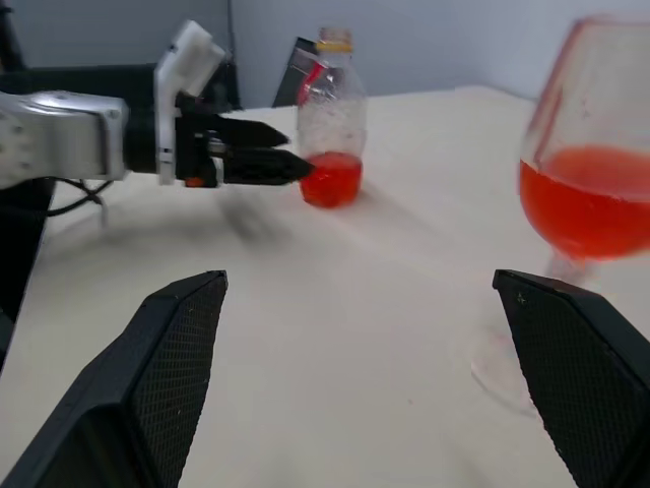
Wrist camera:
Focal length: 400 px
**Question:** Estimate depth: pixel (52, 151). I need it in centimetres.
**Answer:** 28.5 centimetres

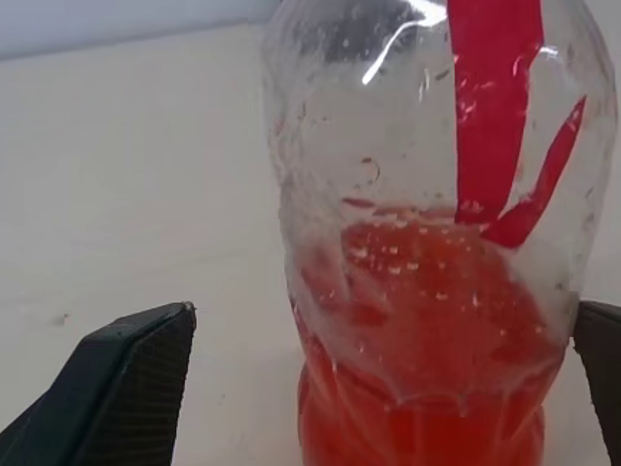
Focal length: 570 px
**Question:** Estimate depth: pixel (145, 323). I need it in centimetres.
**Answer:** 8.5 centimetres

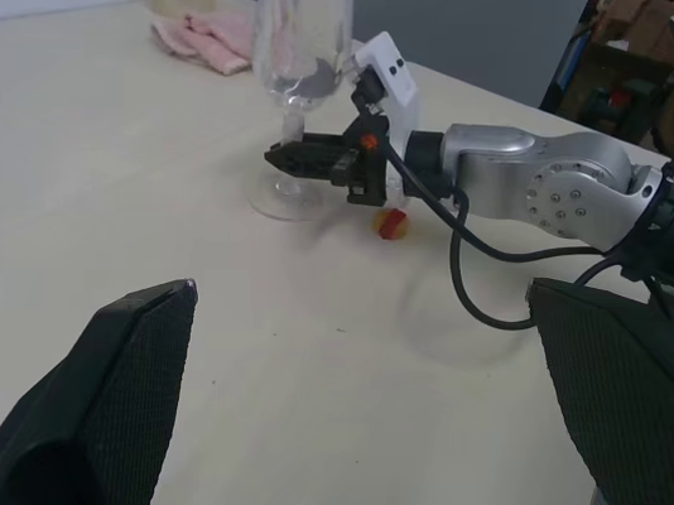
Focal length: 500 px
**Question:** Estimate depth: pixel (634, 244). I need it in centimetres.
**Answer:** 31.3 centimetres

